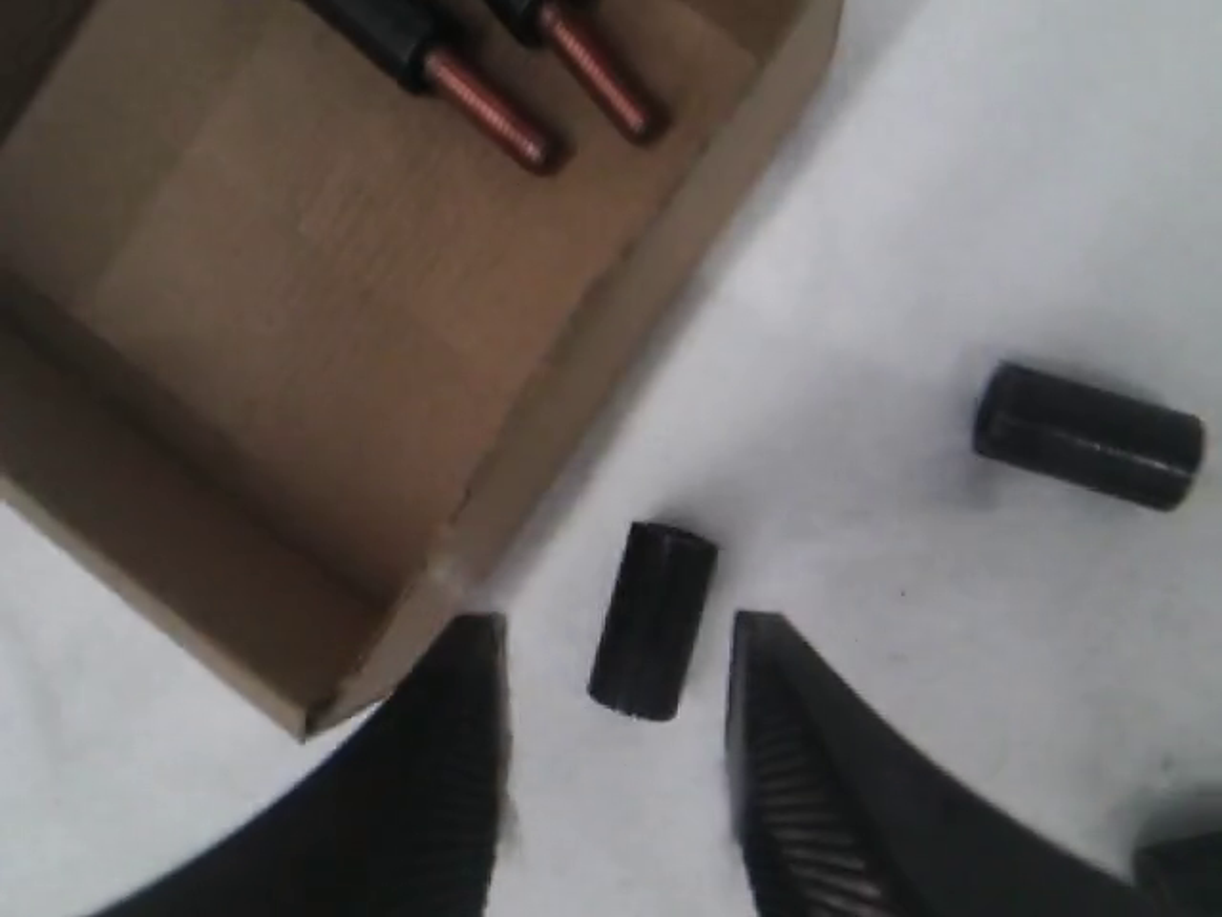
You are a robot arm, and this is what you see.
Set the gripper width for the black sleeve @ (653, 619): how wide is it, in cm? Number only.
1.7

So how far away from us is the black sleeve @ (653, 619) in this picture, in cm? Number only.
17.1

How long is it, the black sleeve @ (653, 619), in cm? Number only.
3.5

